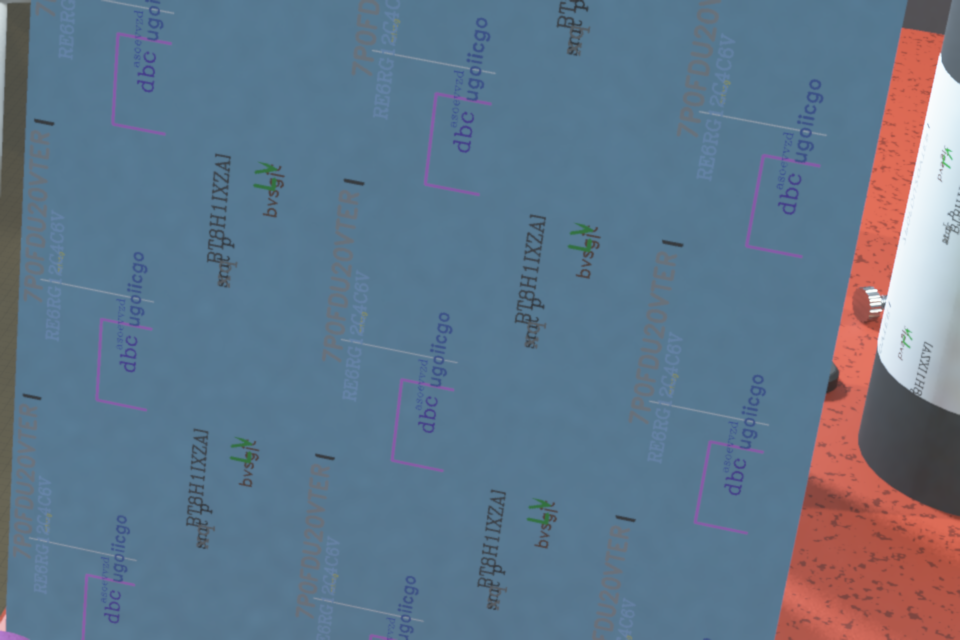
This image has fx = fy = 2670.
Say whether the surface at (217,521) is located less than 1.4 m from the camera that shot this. yes
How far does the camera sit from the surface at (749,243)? roughly 0.605 m
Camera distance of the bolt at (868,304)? roughly 1.075 m
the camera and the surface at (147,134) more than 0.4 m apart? yes
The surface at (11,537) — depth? roughly 0.682 m
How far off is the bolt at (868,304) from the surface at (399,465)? roughly 0.462 m
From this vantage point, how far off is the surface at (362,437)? roughly 0.648 m
